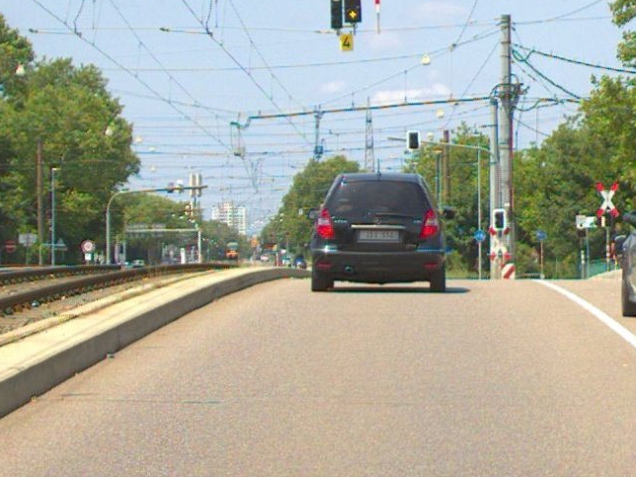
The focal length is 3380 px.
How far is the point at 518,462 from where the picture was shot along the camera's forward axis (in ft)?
57.3

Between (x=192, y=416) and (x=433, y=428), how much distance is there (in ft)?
5.23

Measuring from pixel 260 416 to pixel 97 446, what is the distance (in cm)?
236

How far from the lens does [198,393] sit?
2210 cm

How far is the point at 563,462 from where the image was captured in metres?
17.2

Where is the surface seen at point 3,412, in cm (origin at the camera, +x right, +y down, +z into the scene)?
(-175, 96, 1892)

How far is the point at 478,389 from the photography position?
74.2 ft

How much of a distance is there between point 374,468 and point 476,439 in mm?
1836

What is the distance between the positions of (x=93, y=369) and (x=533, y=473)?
7.36 meters

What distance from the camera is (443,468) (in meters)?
16.9

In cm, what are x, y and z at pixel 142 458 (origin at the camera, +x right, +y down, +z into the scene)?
(-89, 112, 1729)

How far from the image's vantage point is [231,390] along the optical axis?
22347 mm

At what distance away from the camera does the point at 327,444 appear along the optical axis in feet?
59.3

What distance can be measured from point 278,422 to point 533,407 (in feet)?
7.42

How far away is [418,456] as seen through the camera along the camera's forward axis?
691 inches

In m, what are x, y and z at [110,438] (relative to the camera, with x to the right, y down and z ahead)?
(-1.13, 1.08, 18.48)

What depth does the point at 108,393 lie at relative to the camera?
72.1 feet
